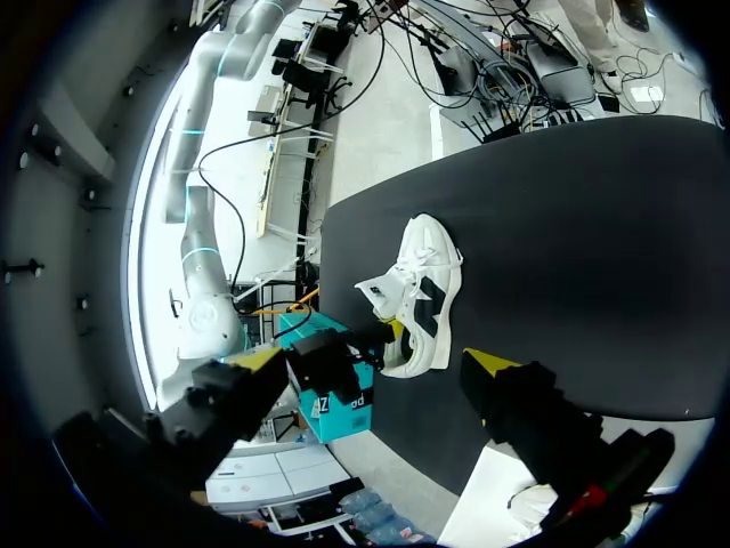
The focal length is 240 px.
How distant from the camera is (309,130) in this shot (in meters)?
2.975

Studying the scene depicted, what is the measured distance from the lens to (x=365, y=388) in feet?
1.897

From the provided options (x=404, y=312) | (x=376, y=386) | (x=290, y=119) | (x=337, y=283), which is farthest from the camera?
(x=290, y=119)

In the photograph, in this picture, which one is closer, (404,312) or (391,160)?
(404,312)

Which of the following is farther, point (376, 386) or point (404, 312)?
point (376, 386)

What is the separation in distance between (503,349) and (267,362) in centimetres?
34.4

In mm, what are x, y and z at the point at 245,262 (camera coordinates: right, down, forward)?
(-1686, -90, 2942)

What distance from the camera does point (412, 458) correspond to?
443 mm

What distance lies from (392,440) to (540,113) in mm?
1319

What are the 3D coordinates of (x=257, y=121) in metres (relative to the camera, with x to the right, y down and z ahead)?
(-1.677, -2.173, 2.779)

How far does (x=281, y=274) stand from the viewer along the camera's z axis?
326.5 centimetres

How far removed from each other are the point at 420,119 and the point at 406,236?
5.087 ft

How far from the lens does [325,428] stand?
51.2 cm

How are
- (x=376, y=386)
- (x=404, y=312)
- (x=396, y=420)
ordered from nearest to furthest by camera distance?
(x=404, y=312) < (x=396, y=420) < (x=376, y=386)

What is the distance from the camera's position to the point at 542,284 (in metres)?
0.268

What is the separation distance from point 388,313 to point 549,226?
270 mm

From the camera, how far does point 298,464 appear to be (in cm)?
229.5

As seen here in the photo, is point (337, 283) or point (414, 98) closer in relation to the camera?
point (337, 283)

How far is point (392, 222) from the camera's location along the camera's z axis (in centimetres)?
55.2

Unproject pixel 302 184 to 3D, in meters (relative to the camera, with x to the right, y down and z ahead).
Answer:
(-1.033, -1.284, 3.411)

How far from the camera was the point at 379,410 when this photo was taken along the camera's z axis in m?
0.565

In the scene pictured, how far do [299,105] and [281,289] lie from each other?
2972mm

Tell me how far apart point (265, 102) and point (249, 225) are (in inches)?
77.71
